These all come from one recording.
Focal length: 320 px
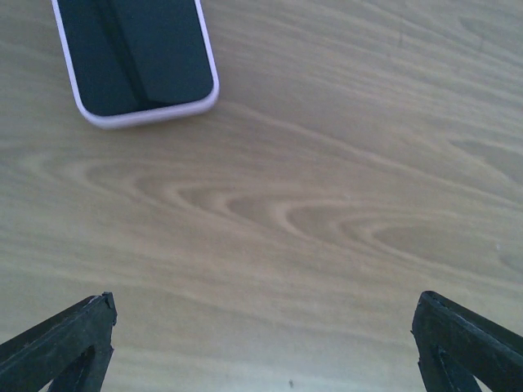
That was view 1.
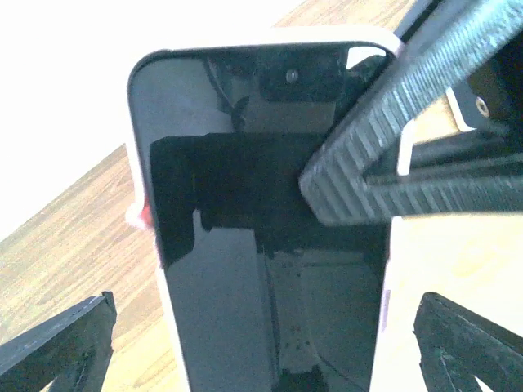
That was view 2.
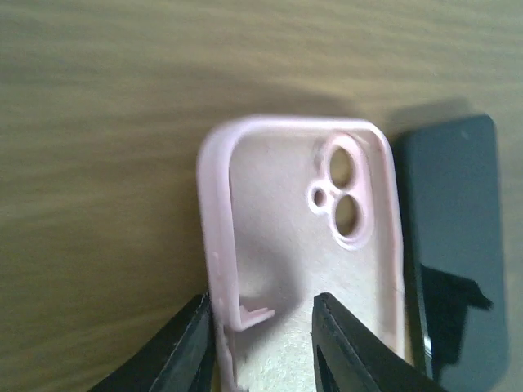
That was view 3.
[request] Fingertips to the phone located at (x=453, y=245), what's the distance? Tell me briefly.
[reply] Around 0.102 m, I'd say.
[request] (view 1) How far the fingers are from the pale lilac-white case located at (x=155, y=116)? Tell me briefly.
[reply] About 0.124 m.
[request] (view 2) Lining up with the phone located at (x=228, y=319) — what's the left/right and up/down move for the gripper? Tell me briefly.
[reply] The move is 0.011 m left and 0.008 m down.
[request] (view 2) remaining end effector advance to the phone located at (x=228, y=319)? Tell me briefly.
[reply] Approx. 0.006 m.
